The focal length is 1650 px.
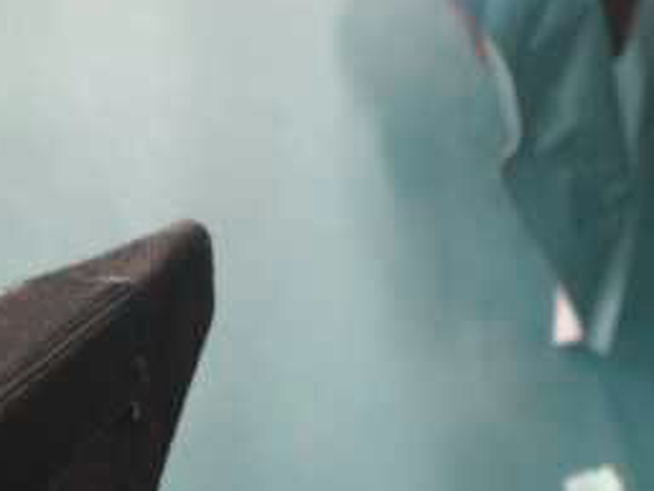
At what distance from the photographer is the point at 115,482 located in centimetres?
13.5

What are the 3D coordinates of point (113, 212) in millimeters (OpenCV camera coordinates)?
(-51, -8, 403)

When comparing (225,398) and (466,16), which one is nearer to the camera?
(466,16)

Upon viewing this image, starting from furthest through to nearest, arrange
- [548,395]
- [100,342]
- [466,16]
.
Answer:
1. [548,395]
2. [466,16]
3. [100,342]

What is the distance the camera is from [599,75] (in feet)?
0.990

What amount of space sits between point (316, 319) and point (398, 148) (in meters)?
0.047

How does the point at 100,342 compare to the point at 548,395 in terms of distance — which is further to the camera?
the point at 548,395

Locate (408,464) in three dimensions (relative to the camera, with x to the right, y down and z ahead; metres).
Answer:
(0.018, 0.049, 0.369)

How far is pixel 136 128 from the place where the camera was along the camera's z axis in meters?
0.412

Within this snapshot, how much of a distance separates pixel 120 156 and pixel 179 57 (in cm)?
3.0

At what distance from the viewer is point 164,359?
143 millimetres

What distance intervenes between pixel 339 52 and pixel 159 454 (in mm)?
277

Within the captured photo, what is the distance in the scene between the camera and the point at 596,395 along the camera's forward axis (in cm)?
36.9

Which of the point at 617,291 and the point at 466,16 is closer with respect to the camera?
the point at 466,16

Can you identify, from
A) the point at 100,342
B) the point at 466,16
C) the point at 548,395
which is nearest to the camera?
the point at 100,342

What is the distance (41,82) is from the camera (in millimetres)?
420

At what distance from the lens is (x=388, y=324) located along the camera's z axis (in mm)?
382

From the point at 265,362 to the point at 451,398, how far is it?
0.044m

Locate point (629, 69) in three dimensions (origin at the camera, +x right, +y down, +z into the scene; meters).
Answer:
(0.074, -0.043, 0.400)

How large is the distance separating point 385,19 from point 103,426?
0.295m

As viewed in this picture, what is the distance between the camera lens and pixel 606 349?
0.373 m

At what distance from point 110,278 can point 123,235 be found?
0.267m

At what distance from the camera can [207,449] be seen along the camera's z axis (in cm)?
37.7
